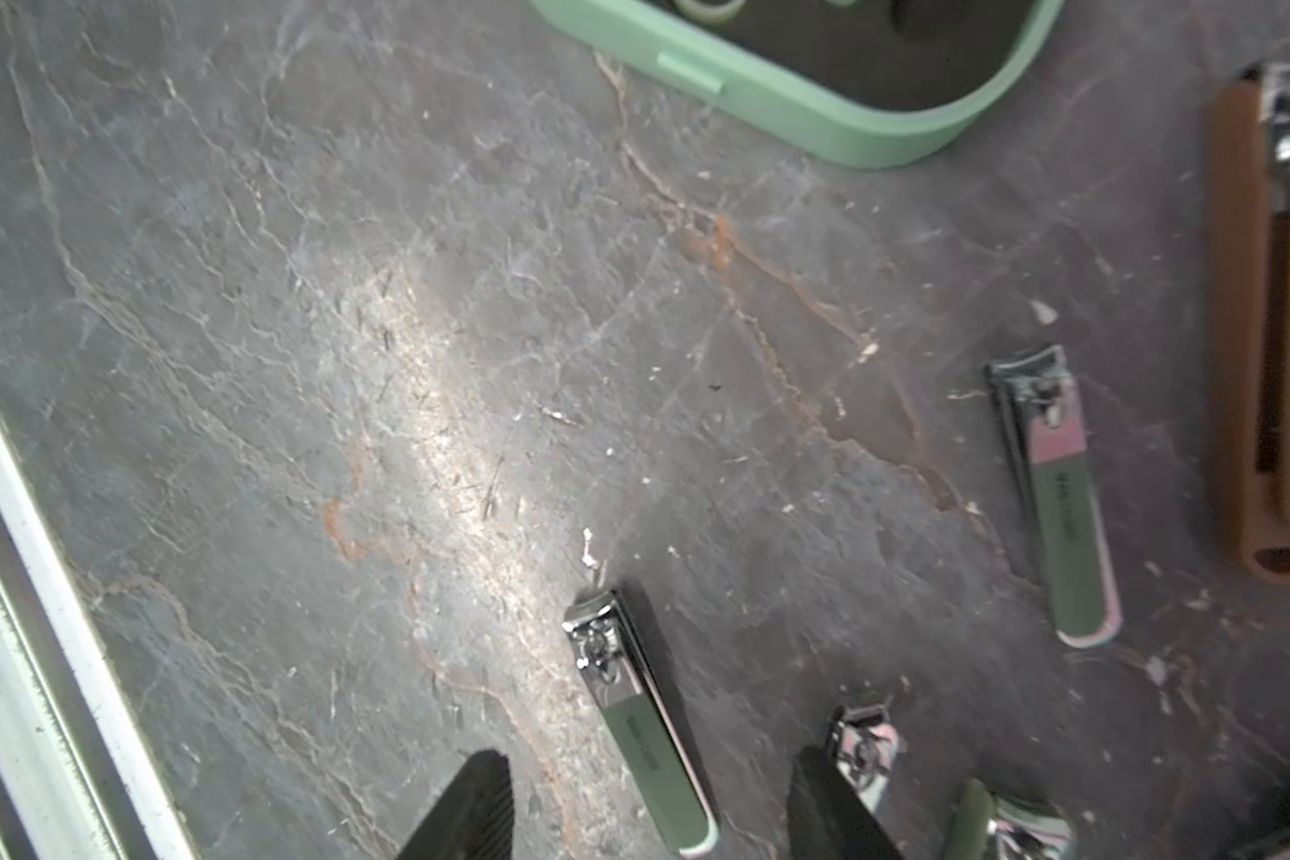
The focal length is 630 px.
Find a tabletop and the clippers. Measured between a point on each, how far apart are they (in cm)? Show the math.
Tabletop: pixel (235, 290), depth: about 14.0 cm
Clippers: pixel (639, 721), depth: about 12.7 cm
Offset in the image plane: about 12.3 cm
Depth offset = 14.0 - 12.7 = 1.3 cm
Distance = sqrt(offset in the image plane^2 + depth offset^2) = sqrt(12.3^2 + 1.3^2) = 12.4 cm
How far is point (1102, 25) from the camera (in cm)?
12.2
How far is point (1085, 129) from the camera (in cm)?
12.4
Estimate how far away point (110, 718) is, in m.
0.15
